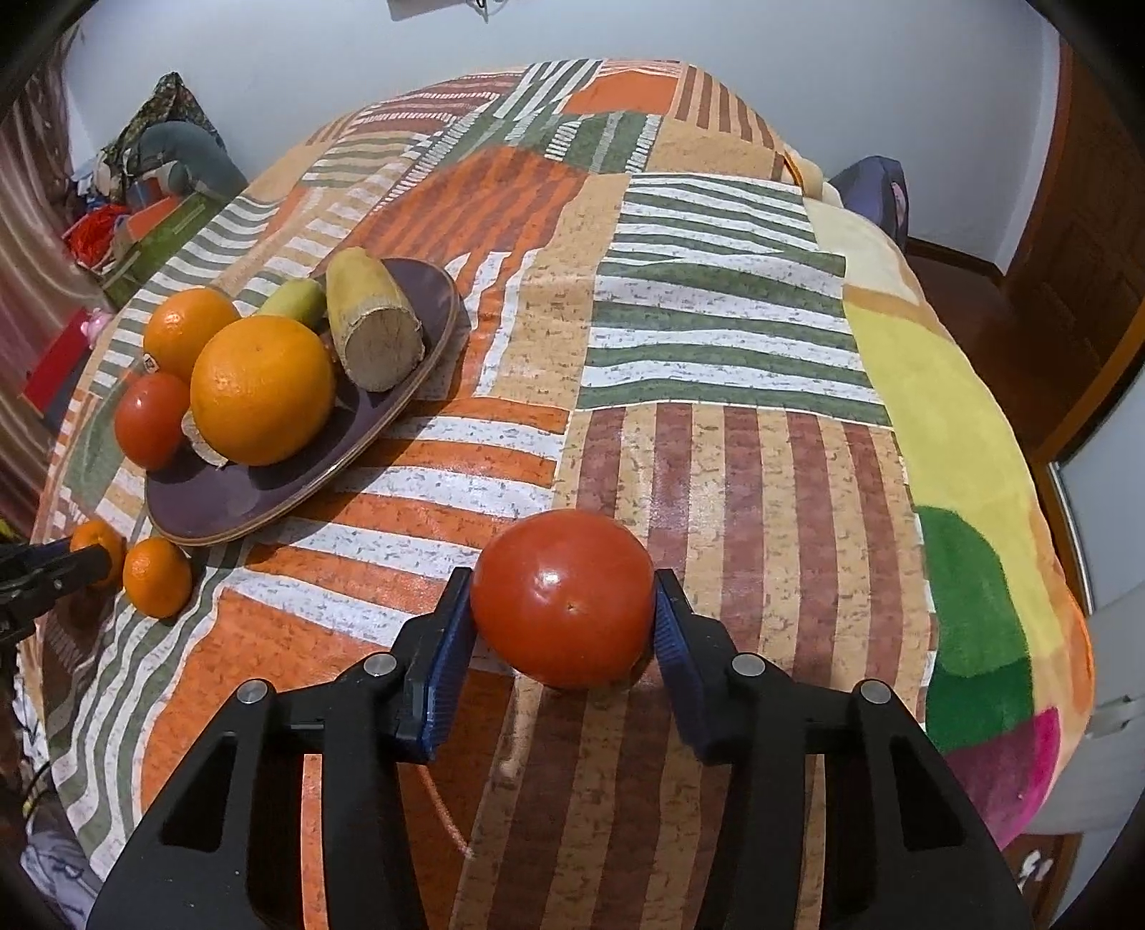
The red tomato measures 4.2 cm across.
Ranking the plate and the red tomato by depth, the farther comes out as the plate.
